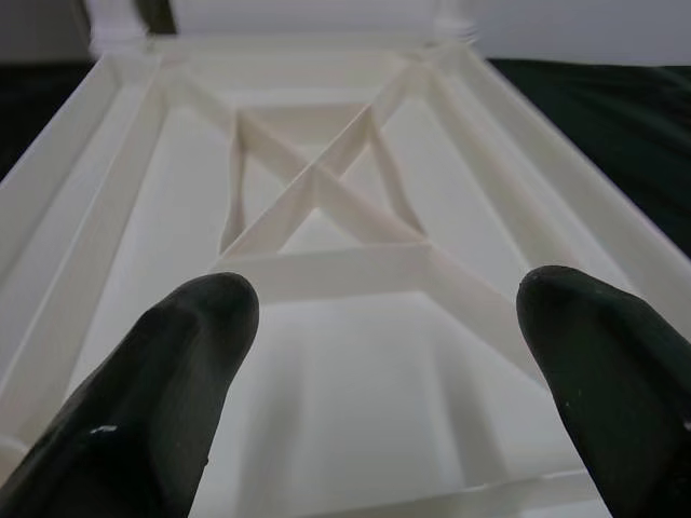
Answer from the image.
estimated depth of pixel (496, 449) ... 15.0 cm.
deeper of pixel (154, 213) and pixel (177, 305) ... Pixel (154, 213).
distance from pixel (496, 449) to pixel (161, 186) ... 21.3 cm.
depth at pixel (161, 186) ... 24.7 cm.
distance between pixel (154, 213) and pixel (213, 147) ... 7.1 cm.
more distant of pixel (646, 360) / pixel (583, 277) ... Pixel (583, 277).
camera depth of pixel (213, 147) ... 28.1 cm.
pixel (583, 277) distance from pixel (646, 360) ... 2.5 cm.
